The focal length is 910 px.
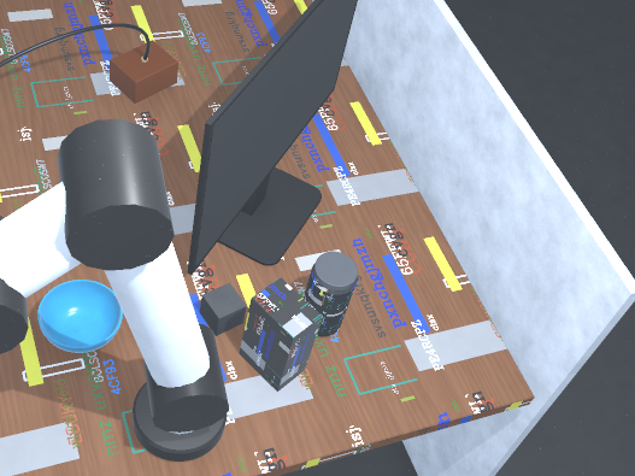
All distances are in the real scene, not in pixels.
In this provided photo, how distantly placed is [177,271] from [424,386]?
1.993 feet

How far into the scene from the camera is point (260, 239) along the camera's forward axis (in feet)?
5.39

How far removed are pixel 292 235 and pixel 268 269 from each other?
87 mm

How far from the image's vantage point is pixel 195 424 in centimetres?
129.9

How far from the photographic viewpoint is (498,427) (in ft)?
5.67

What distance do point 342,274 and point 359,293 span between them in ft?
0.59

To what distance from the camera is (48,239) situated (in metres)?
0.92

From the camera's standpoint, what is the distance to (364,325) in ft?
5.18

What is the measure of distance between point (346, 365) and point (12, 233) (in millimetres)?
730

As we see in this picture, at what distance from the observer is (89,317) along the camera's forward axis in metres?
1.48

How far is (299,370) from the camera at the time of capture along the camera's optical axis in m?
1.48

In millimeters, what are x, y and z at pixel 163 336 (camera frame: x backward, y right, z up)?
(-1125, -192, -123)

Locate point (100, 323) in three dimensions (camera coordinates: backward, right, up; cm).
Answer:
(-147.9, -35.5, -14.0)

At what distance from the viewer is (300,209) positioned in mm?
1707
